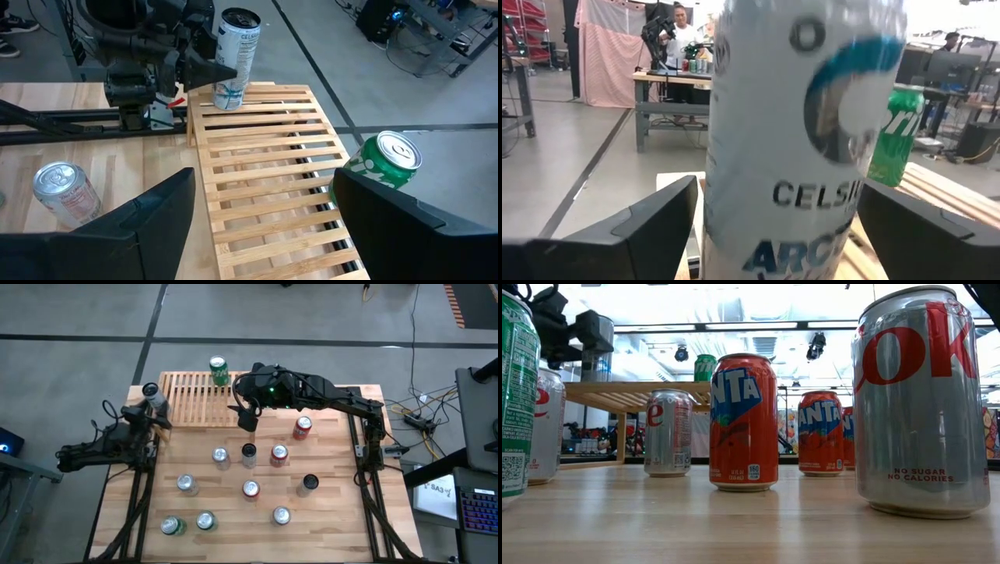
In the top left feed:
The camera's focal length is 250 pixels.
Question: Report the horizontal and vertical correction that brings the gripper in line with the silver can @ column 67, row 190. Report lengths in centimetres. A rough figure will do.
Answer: 26 cm left, then 14 cm down

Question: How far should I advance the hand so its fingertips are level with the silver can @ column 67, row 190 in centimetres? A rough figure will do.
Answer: 21 cm

